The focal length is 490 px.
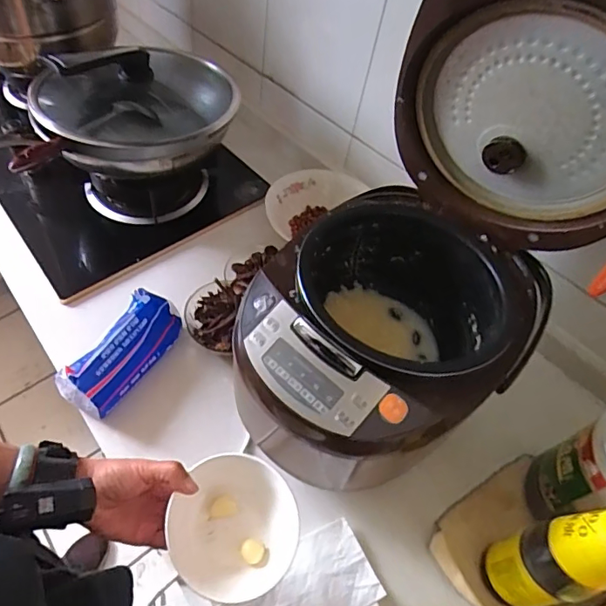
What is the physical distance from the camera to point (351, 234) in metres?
0.64

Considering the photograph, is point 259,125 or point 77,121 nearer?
point 77,121

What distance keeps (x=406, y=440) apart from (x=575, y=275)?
399 millimetres

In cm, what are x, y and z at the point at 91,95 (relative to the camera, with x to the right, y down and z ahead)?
(-35.7, -35.1, 75.3)

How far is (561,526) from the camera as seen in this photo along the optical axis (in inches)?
19.20

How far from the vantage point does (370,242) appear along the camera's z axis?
0.67 meters

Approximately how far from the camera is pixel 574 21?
428 millimetres

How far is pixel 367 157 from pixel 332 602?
651mm

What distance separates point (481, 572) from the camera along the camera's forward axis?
60.5cm

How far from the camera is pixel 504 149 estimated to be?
0.54 m

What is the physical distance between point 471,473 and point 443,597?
0.475 feet

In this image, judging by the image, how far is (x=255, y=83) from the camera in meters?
0.93

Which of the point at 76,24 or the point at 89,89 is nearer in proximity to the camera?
the point at 89,89

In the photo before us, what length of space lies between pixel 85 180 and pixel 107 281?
0.23 metres

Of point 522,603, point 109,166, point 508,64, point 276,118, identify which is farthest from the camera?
point 276,118

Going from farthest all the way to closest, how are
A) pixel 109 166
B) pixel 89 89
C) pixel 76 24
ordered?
pixel 76 24
pixel 89 89
pixel 109 166

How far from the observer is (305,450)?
0.60m

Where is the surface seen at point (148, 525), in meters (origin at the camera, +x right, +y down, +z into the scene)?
(-0.149, 0.208, 0.464)

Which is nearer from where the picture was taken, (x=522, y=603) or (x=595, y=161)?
(x=595, y=161)

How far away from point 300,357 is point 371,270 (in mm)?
262

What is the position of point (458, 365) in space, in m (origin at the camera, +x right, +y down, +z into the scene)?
(0.143, 0.056, 0.506)

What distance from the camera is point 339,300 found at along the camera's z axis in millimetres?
691
